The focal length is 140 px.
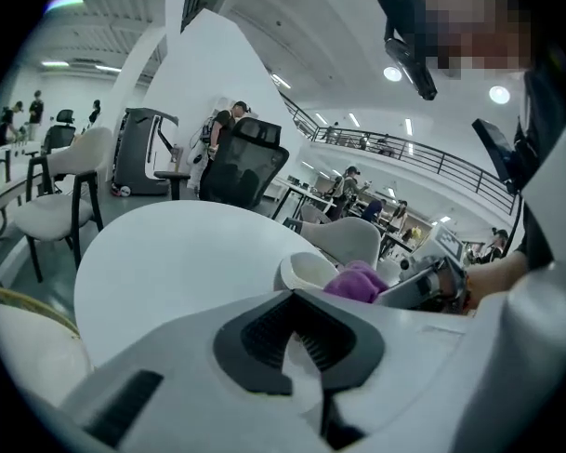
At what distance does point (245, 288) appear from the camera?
0.707 ft

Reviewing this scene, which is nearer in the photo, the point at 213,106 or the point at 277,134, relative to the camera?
the point at 277,134

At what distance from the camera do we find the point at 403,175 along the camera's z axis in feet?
10.84

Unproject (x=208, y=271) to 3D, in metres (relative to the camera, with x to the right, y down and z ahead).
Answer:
(-0.123, 0.074, 0.213)

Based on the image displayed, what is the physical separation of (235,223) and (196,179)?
2.67 metres

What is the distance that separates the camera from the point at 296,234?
45.6cm

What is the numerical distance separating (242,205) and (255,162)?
0.31 metres

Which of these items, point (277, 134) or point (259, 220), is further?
point (277, 134)

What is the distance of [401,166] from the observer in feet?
10.82

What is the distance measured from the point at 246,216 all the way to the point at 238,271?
238 mm

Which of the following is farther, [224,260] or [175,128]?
[175,128]

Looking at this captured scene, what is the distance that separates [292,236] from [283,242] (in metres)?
0.06

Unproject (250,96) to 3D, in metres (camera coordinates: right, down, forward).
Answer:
(-0.747, -2.851, 2.372)

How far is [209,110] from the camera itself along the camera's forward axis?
211.5 cm

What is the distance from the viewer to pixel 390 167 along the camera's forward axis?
11.710 ft

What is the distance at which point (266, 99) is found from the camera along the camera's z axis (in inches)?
102.95

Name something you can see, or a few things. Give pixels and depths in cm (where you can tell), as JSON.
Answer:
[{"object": "cream-lined brown ceramic mug", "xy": [303, 268]}, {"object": "purple knitted cloth", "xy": [357, 284], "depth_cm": 13.8}]

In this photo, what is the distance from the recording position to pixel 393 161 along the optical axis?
11.286 ft
